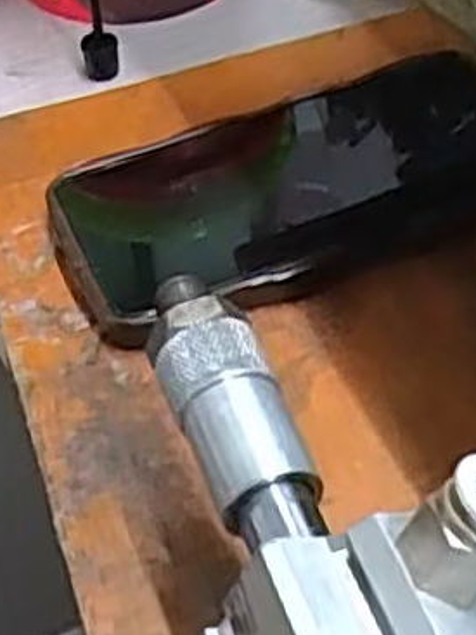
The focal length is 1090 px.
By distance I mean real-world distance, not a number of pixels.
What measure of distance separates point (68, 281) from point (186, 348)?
119mm

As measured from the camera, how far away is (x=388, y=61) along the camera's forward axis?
406 mm

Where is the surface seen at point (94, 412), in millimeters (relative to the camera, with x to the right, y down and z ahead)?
(-41, 27, 317)

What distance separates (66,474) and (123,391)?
0.032 meters

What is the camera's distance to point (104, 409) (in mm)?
319

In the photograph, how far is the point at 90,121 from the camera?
1.334 feet

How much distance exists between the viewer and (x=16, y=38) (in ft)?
1.497

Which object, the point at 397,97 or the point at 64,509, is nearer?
the point at 64,509

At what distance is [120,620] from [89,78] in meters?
0.229

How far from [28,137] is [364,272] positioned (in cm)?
14.0

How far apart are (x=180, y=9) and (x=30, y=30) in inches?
2.62

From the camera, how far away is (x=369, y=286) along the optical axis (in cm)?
34.5

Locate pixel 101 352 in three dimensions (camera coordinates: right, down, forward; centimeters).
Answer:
(-4.1, 1.0, 33.2)

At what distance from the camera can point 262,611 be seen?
0.592 feet

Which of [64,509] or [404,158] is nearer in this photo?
[64,509]

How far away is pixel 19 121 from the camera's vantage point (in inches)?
16.22

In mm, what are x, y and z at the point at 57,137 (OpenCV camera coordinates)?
(-67, -67, 402)

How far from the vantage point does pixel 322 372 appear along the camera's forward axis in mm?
327

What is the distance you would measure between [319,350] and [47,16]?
0.216 metres

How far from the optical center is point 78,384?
0.326 m
